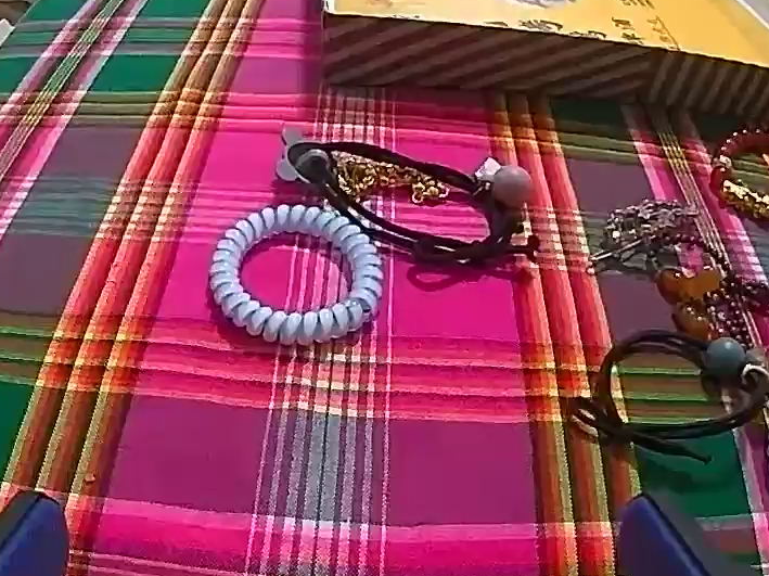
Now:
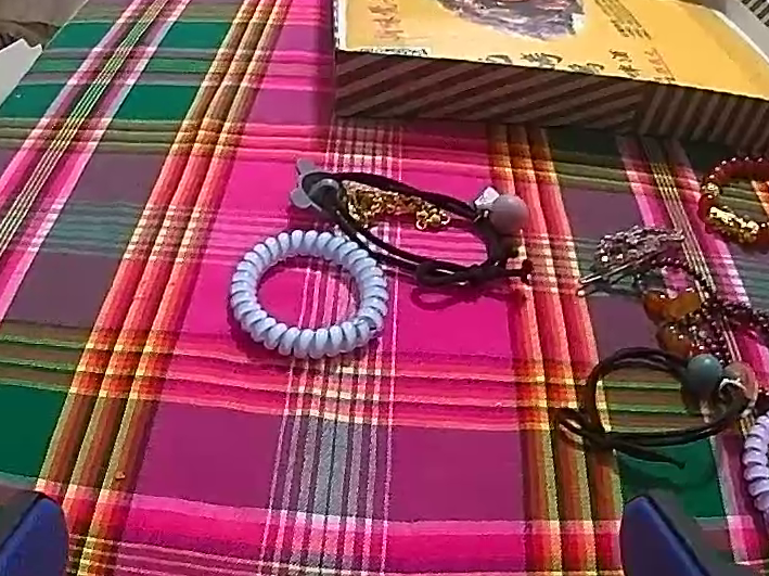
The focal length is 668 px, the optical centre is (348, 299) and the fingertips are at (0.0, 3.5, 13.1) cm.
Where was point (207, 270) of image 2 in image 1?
[186, 249]
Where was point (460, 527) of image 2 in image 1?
[465, 532]
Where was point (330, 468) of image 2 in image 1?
[321, 467]
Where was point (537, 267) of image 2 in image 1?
[543, 243]
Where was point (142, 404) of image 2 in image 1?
[114, 397]
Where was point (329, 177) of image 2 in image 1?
[317, 147]
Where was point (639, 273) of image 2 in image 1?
[652, 250]
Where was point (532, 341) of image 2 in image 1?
[540, 323]
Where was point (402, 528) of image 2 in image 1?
[402, 534]
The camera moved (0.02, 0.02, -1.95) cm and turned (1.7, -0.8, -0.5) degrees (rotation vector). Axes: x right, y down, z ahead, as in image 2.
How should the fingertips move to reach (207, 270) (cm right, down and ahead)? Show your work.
Match in image 1: (186, 249)
Lens distortion: too large to triangulate
Depth by eye ≈ 23.6 cm
Right of the camera = (x − centre x) × depth / focal length = (207 − 348) × 23.6 / 668 = -5.0 cm
Down from the camera = (y − centre y) × depth / focal length = (270 − 299) × 23.6 / 668 = -1.0 cm
Offset = (right, down, depth) − fingertips = (-5.0, -1.0, 23.6) − (0.0, 3.5, 13.1) = (-5.0, -4.5, 10.5) cm
Between the fingers? no
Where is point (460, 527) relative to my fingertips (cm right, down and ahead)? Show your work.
Match in image 1: (465, 532)
Lens distortion: small
Corrected for the turn = (465, 532) rotated by (-1.7, 0.8, 0.5) degrees = (474, 556)
Shift in y = 556 − 527 = 29 px
Pixels from centre = 556 − 299 = 257 px
Depth = (focal length × move down − pixels from centre × move ahead) / shift = (668 × 0.02 − 257 × (-1.95)) / 29 = (13.36 − (-501.15)) / 29 = 514.51 / 29 = 17.7 cm
Right of the camera ≈ 3.1 cm
Down from the camera ≈ 6.4 cm
Offset = (right, down, depth) − fingertips = (3.1, 6.4, 17.7) − (0.0, 3.5, 13.1) = (3.1, 2.9, 4.6) cm
Between the fingers? no
